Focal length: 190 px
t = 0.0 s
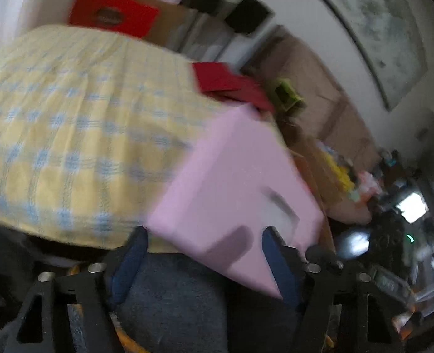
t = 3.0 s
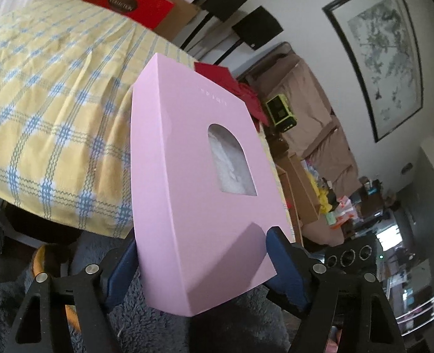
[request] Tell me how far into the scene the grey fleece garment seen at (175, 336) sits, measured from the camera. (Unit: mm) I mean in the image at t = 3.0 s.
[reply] 127
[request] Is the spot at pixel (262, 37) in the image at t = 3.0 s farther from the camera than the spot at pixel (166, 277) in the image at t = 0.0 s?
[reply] Yes.
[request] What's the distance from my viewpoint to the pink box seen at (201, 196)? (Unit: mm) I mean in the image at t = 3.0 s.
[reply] 94
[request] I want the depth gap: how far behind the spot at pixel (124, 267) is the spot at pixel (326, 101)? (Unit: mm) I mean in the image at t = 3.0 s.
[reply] 1087
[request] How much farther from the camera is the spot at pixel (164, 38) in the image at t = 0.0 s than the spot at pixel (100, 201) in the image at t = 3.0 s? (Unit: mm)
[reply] 491
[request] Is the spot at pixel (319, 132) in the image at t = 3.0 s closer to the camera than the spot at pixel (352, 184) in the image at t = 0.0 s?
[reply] No.
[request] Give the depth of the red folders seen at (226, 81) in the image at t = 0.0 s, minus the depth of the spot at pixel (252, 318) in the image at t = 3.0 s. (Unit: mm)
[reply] 115
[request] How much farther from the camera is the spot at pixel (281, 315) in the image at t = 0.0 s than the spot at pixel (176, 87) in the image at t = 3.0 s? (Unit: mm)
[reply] 86
